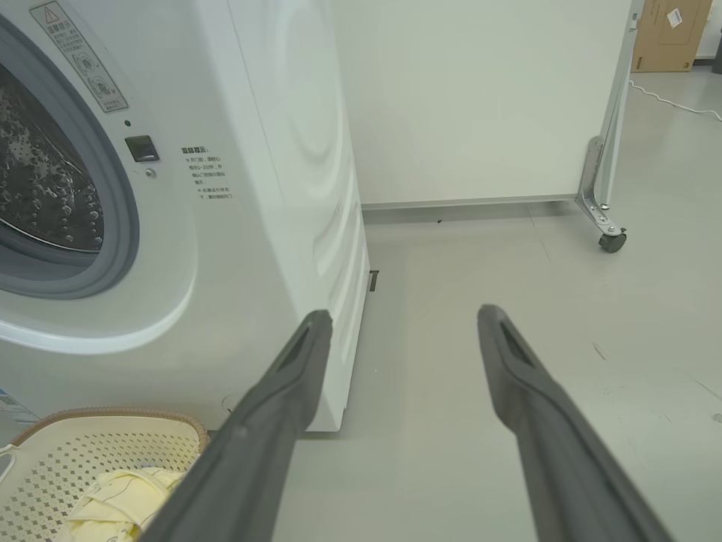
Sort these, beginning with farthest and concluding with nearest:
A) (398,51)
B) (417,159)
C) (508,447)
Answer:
1. (417,159)
2. (398,51)
3. (508,447)

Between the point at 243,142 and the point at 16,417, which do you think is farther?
the point at 16,417

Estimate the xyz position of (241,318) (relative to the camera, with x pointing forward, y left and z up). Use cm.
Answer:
(42.2, 12.7, -5.1)

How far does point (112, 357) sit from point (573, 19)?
0.99 meters

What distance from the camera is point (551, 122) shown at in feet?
2.73

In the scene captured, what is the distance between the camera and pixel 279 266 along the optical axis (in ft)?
1.22

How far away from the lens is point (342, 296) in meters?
0.60

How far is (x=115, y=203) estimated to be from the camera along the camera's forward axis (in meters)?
0.37

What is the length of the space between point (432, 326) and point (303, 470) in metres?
0.34

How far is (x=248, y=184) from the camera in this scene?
1.051ft

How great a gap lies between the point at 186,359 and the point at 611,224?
0.90 m

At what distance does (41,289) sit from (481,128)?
2.771 feet

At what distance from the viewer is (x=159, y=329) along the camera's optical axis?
1.516ft

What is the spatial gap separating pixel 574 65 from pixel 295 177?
0.72m

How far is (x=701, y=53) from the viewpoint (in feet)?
6.96

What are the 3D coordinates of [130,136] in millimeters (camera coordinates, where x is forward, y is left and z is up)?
(325, 188, 110)

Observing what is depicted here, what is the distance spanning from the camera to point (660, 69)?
6.988 feet

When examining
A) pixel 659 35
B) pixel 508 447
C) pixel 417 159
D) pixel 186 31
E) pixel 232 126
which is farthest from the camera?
pixel 659 35

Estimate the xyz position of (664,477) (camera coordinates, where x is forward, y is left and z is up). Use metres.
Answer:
(0.448, -0.404, -0.278)

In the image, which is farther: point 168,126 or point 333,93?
point 333,93

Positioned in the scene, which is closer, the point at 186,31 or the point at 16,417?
the point at 186,31

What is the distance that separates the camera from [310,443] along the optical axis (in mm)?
584

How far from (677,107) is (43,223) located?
7.528 ft
